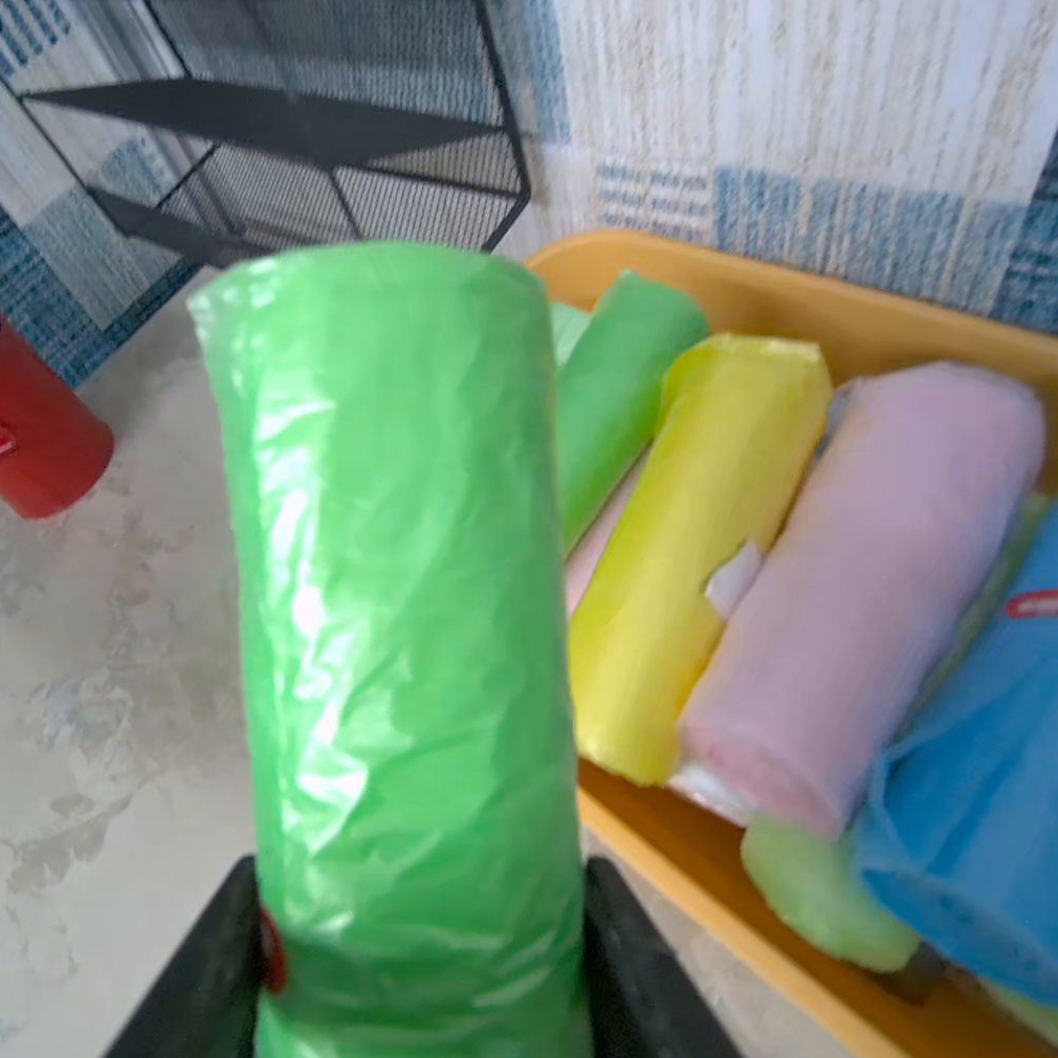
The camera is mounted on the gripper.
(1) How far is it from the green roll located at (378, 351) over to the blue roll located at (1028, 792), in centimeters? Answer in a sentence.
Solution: The actual distance between the green roll located at (378, 351) and the blue roll located at (1028, 792) is close to 18.7 centimeters.
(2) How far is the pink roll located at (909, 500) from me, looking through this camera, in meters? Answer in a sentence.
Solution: Along the camera's viewing axis, the pink roll located at (909, 500) is 0.203 meters out.
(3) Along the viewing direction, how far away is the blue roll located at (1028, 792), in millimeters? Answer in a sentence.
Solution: Along the camera's viewing axis, the blue roll located at (1028, 792) is 163 millimeters out.
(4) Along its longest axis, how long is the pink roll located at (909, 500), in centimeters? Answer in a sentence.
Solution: Taking its longest dimension, the pink roll located at (909, 500) measures about 14.1 centimeters.
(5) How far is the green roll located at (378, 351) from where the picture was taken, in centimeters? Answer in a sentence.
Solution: The z-distance from the camera to the green roll located at (378, 351) is 7.3 centimeters.
